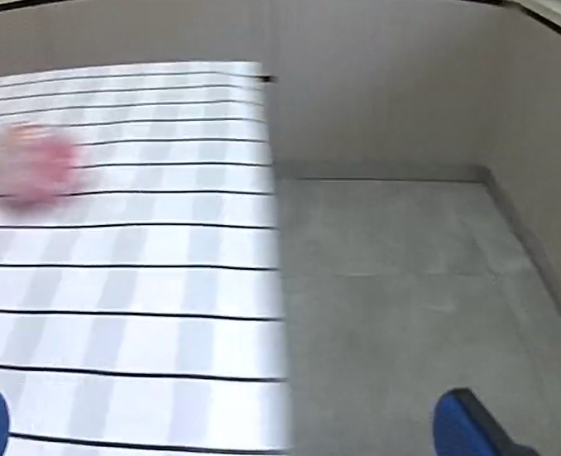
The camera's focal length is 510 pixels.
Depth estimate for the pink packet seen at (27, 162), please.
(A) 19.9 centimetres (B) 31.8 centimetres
(B) 31.8 centimetres

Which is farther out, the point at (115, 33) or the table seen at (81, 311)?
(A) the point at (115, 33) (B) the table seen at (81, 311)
(A) the point at (115, 33)

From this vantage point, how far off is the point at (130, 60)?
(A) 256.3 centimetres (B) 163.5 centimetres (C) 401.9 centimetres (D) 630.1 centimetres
(B) 163.5 centimetres

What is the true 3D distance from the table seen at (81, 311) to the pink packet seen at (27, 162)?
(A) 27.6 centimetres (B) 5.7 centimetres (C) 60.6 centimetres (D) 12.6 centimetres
(D) 12.6 centimetres

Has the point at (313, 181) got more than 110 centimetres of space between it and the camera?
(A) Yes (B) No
(A) Yes

